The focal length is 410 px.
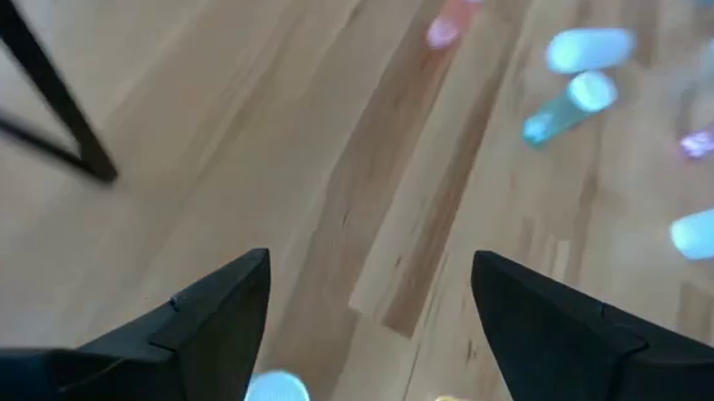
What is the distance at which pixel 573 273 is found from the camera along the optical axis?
0.291 metres

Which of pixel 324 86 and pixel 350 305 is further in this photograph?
pixel 324 86

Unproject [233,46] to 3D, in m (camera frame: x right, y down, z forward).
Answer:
(-0.084, -0.104, 0.273)

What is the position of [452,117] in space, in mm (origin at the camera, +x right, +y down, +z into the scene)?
(70, -61, 306)

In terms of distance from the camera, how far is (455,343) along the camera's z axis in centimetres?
25.1

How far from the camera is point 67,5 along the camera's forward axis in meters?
0.250

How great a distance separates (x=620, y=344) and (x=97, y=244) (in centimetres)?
23.3

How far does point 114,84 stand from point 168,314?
228 mm

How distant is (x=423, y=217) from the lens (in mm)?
272

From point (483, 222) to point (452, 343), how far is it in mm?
83

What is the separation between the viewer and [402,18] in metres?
0.323

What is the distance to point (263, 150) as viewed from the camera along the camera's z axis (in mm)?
256

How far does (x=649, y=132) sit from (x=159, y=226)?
39.2cm

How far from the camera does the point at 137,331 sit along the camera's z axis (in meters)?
0.062

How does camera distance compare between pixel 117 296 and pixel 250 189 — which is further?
pixel 250 189

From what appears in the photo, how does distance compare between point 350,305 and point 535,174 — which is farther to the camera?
point 535,174

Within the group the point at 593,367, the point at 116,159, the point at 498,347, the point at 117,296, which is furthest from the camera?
the point at 116,159

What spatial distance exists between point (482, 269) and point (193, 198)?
18.4cm

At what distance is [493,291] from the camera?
9.5cm

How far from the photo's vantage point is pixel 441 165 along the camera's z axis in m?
0.289

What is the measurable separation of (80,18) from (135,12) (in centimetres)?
3.2

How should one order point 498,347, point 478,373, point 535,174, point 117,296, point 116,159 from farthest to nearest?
point 535,174, point 478,373, point 116,159, point 117,296, point 498,347

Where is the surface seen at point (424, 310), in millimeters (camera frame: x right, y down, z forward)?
(41, 67, 253)
